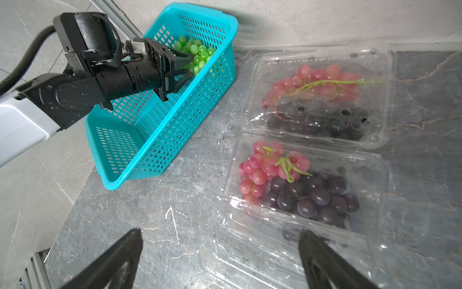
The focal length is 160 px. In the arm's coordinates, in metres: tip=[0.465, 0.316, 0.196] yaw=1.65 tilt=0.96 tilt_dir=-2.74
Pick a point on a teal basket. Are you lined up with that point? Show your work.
Teal basket: at (155, 140)
Going straight down, the gripper lands at: (272, 229)
Offset right in the image ≈ -0.169 m
Offset up in the image ≈ 0.127 m
Image right, in the arm's axes = (cos(yaw), sin(yaw)) = (cos(1.65), sin(1.65)) = (-0.079, 0.997)
Image up, in the arm's axes = (-sin(yaw), cos(yaw)) = (-0.997, -0.079)
Move = offset right × image right + offset up × image up = -0.169 × (-0.079, 0.997) + 0.127 × (-0.997, -0.079) = (-0.113, -0.179) m
Goal = tip + move = (0.465, 0.316) + (-0.113, -0.179) = (0.352, 0.137) m
Length of the move = √((-0.113)² + (-0.179)²) = 0.212 m
Lined up (within 0.02 m)? 0.212 ≥ 0.02, so no
